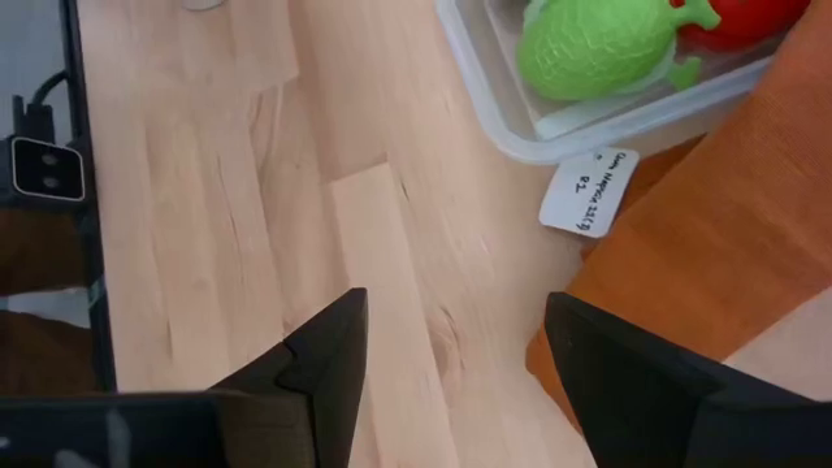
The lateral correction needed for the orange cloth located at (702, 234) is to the right.
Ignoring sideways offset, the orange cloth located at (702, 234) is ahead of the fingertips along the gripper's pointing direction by 5 centimeters.
